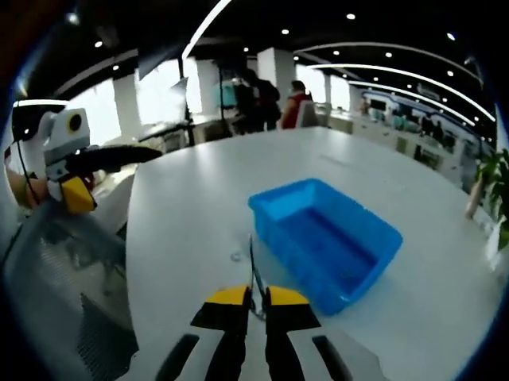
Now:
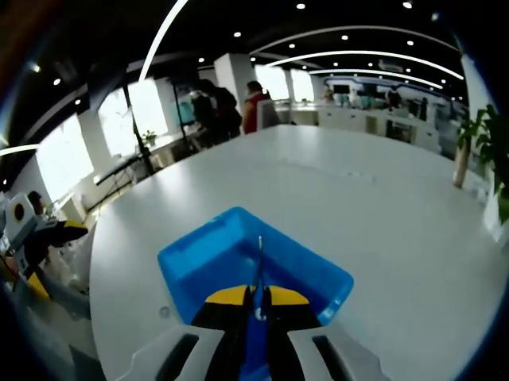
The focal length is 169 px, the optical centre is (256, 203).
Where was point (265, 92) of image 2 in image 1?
[307, 93]
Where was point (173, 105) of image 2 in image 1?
[216, 87]
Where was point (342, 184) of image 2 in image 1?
[379, 186]
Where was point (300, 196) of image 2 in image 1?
[347, 187]
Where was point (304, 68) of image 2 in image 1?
[344, 77]
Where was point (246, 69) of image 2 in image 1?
[288, 66]
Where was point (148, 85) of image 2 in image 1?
[189, 64]
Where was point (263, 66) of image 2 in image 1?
[305, 66]
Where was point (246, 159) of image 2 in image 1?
[295, 150]
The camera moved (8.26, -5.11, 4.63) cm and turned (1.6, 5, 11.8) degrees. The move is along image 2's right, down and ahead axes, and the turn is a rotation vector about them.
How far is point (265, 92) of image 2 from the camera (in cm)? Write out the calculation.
Same point in image 1: (307, 93)
Lens distortion: too large to triangulate
Depth ≈ 148.1 cm
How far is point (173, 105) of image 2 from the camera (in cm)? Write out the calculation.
Same point in image 1: (216, 87)
Lens distortion: too large to triangulate
Depth ≈ 159.3 cm
